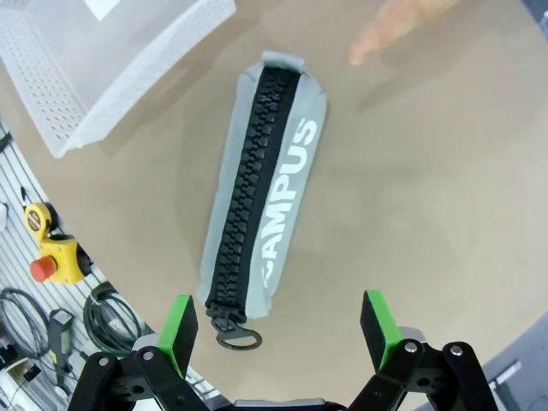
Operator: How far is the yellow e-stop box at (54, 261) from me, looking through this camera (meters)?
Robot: 0.423m.
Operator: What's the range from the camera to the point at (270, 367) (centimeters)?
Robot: Estimated at 33.9cm.
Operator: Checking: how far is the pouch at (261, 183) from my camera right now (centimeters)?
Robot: 19.4cm, roughly.
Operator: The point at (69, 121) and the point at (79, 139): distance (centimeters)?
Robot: It's about 5.1cm.
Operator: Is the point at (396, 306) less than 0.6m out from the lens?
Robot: Yep.
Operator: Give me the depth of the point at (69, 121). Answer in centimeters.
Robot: Roughly 25.6cm from the viewpoint.
